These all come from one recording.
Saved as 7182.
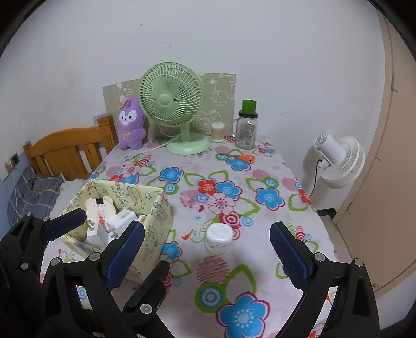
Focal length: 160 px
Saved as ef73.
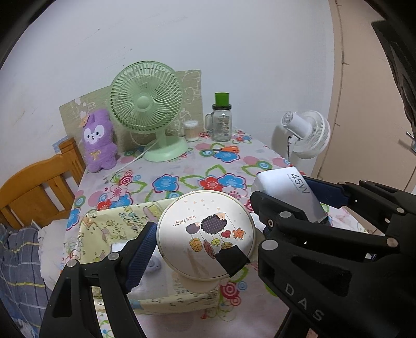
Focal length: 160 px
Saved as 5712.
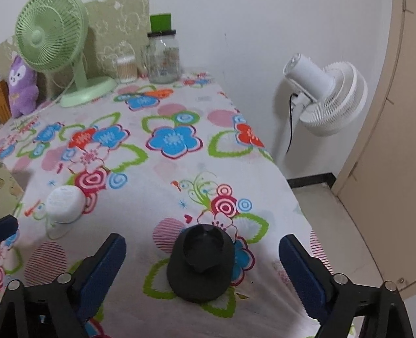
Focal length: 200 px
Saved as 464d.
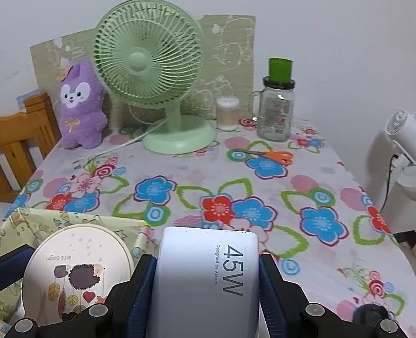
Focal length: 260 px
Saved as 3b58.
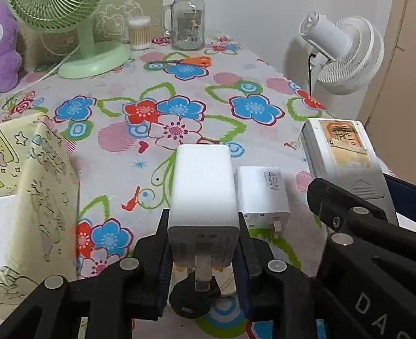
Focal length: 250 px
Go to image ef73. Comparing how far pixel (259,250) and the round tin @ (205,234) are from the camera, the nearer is pixel (259,250).
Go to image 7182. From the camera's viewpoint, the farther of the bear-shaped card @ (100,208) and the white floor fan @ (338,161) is the white floor fan.
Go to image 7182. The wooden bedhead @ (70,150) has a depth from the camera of 0.668 meters.
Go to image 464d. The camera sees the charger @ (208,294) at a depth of 0.094 meters.
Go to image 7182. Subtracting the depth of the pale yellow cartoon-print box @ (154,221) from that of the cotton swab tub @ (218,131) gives 0.388 meters.
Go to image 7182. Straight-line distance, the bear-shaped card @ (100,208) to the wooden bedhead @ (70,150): 0.708 meters.
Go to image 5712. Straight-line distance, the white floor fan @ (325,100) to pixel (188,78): 0.413 meters.
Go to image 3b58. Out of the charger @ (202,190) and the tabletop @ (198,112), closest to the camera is the charger.
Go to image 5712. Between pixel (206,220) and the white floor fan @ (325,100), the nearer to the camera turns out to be pixel (206,220).
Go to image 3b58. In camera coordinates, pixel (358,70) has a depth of 0.579 meters.
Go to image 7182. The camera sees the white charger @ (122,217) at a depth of 0.286 meters.
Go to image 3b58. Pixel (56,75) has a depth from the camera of 0.451 meters.
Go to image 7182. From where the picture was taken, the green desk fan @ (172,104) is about 0.421 meters away.
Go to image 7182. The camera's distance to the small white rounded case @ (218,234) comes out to 0.289 meters.
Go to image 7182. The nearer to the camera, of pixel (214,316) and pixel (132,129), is pixel (214,316).
